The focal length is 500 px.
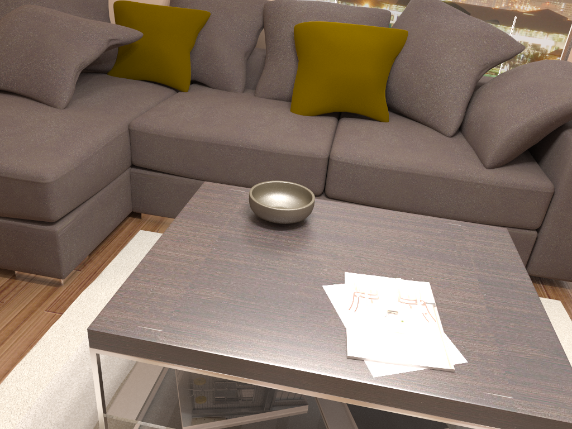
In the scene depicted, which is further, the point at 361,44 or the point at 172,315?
the point at 361,44

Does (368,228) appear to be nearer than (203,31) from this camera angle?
Yes

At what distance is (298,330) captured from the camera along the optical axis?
46.5 inches

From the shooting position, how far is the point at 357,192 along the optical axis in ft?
7.76

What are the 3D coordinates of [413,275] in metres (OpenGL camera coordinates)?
(0.37, -0.18, -1.43)

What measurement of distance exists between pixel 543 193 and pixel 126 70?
2390 millimetres

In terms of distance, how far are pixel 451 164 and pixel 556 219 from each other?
0.54 meters

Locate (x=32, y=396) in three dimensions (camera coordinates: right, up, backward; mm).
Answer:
(-824, -592, -1608)

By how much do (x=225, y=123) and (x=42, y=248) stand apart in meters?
1.01

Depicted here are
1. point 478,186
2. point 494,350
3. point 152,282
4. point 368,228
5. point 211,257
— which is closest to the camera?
point 494,350

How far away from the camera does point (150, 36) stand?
116 inches

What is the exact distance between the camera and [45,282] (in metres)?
2.14

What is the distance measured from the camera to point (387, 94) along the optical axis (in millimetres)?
2871

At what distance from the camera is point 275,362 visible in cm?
108

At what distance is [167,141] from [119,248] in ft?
1.88

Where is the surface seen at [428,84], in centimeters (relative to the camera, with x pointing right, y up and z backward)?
(75, 69, -262)

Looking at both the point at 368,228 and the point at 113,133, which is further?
the point at 113,133

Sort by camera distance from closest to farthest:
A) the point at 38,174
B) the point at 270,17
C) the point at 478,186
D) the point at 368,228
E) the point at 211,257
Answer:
the point at 211,257 < the point at 368,228 < the point at 38,174 < the point at 478,186 < the point at 270,17

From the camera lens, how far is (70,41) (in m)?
2.46

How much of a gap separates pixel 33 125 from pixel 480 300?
1.94 metres

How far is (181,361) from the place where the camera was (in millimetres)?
1118

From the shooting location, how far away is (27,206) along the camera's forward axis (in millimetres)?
1935

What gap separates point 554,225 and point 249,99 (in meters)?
1.74
